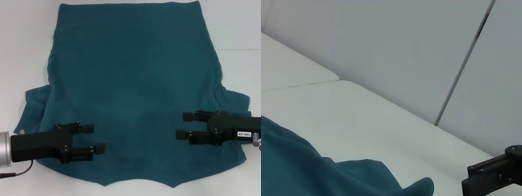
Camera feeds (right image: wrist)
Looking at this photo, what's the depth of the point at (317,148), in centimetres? 62.0 centimetres
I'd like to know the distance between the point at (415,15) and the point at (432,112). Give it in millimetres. 170 millimetres
